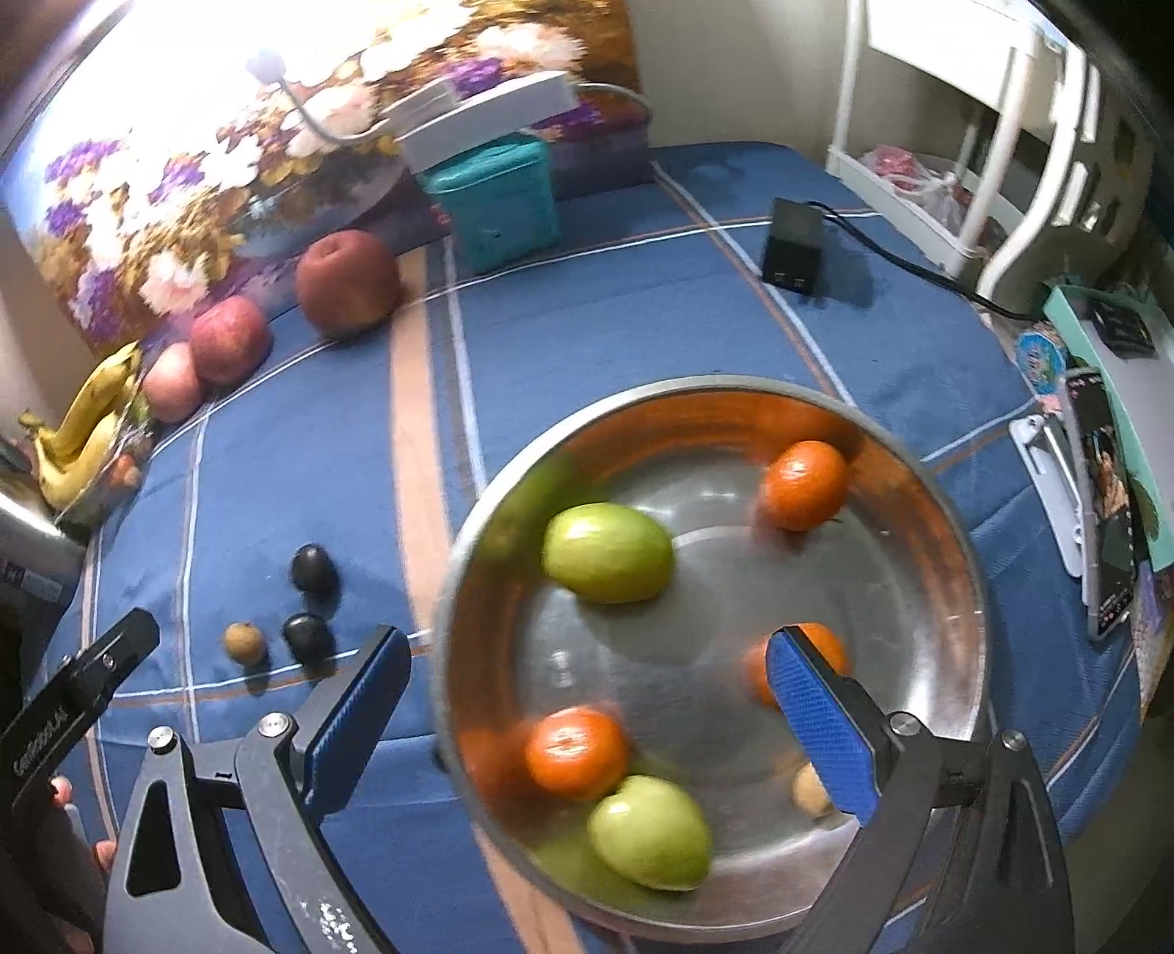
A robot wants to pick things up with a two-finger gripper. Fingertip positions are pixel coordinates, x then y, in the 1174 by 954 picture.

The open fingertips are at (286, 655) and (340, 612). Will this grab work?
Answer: Yes

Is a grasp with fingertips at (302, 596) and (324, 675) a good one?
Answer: No

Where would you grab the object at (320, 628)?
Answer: [[274, 659], [360, 613]]

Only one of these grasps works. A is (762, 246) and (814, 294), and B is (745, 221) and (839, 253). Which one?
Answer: B

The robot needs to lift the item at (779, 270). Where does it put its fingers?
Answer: [[750, 243], [829, 267]]

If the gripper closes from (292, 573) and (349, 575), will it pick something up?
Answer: Yes

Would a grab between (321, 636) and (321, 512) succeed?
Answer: No

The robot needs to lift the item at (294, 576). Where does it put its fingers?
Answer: [[278, 564], [369, 580]]

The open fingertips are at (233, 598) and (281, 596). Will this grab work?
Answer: No

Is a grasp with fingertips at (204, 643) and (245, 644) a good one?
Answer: No

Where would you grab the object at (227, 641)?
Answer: [[249, 685], [258, 605]]

